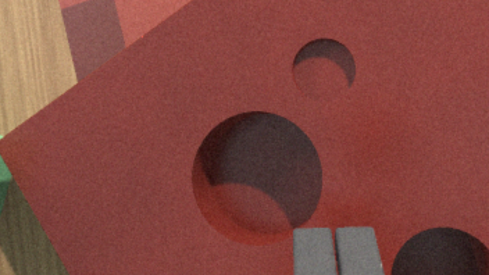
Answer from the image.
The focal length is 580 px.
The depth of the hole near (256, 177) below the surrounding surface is 2.1cm.
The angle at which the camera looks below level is 78°.
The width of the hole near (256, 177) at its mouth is 4.2cm.
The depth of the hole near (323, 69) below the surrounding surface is 0.5cm.
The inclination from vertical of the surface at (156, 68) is 90°.
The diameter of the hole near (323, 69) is 2.0cm.
